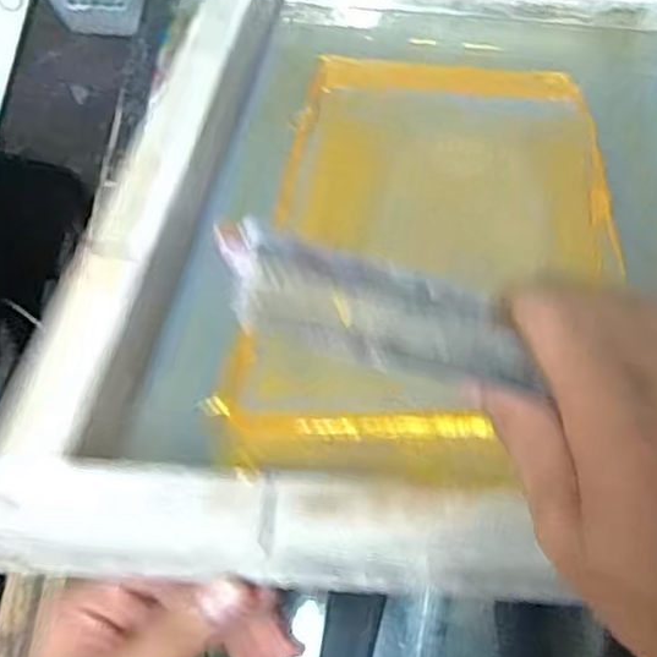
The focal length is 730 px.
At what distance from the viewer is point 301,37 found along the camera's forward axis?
1.760 feet

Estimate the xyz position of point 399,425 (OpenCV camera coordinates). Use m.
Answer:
(0.035, 0.044, 0.335)

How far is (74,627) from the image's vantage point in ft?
1.014

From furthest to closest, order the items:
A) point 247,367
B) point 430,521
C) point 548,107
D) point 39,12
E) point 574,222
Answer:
point 39,12 > point 548,107 > point 574,222 > point 247,367 > point 430,521

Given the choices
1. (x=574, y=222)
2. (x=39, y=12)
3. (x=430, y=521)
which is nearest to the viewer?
(x=430, y=521)

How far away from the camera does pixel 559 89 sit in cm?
47.9

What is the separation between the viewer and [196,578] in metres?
0.287

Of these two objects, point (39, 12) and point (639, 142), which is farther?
point (39, 12)

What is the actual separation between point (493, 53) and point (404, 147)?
5.09 inches

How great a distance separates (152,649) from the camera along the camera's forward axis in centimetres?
28.7

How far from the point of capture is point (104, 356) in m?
0.335

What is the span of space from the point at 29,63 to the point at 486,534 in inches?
28.20

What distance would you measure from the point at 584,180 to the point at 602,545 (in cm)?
28.5

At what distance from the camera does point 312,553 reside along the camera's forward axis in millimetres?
275

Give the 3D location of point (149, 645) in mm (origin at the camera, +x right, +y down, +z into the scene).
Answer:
(-62, 116, 288)

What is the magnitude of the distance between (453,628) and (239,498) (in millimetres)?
226

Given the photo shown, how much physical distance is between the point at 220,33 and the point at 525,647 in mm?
418

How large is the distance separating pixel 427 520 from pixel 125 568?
0.112 meters

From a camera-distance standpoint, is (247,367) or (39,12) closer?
(247,367)

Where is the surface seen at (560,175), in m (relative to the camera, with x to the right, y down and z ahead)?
(0.143, -0.093, 0.427)

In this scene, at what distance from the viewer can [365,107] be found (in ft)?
1.566

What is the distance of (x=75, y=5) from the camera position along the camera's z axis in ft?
2.499
